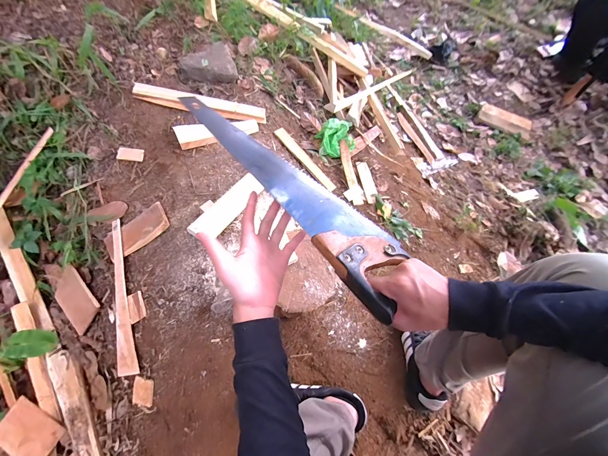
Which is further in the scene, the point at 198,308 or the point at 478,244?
the point at 478,244

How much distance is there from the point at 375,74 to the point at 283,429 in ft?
5.143

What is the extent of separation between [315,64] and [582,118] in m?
1.852

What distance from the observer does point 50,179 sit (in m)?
0.771

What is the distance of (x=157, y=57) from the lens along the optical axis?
34.66 inches

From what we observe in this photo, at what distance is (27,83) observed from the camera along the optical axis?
30.75 inches

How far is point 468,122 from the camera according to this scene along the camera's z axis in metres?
1.624

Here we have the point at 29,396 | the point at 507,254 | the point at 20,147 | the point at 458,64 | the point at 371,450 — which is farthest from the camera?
the point at 458,64

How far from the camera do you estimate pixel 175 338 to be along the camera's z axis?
64.4cm

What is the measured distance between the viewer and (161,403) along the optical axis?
63.1cm

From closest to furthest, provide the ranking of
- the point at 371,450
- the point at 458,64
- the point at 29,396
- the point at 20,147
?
the point at 371,450 → the point at 29,396 → the point at 20,147 → the point at 458,64

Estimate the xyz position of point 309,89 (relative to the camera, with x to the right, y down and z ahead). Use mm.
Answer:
(22, -588, 1136)

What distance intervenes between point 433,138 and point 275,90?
0.959m

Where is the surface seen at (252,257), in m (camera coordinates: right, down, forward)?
(-0.073, 0.042, 0.375)

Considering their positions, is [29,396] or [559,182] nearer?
[29,396]

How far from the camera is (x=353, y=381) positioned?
2.171 ft

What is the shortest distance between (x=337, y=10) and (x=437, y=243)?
4.917 feet

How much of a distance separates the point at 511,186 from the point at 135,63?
1725 mm

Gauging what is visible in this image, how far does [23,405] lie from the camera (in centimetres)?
69.8

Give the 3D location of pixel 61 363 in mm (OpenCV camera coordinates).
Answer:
(-653, 366, 721)

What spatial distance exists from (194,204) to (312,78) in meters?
0.764

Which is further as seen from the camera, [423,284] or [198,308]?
[198,308]

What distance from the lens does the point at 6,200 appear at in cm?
77.1
